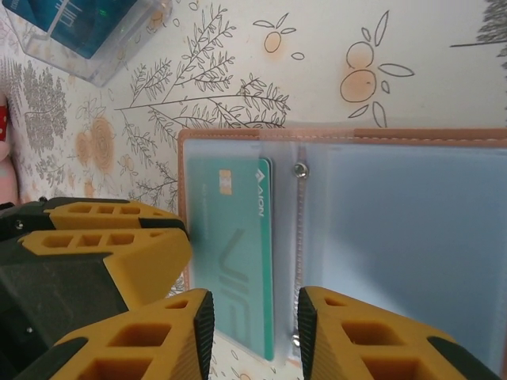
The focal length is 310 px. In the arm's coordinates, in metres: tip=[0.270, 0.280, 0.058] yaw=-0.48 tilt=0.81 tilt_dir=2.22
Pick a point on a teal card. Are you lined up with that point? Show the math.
Teal card: at (227, 189)
Spot straight below the gripper: (324, 266)
Error right in the picture ≈ -0.044 m
Error up in the picture ≈ 0.027 m
Picture right, in the arm's axes = (cos(yaw), sin(yaw)) = (cos(-0.48), sin(-0.48)) = (0.887, -0.462)
Picture up, in the arm's axes = (-sin(yaw), cos(yaw)) = (0.462, 0.887)
Move = error right × picture right + error up × picture up = -0.044 × (0.887, -0.462) + 0.027 × (0.462, 0.887) = (-0.027, 0.044) m
Goal = tip + move = (0.270, 0.280) + (-0.027, 0.044) = (0.243, 0.324) m
Distance to move = √((-0.027)² + 0.044²) = 0.052 m
Lined up (within 0.02 m)? 0.052 ≥ 0.02, so no
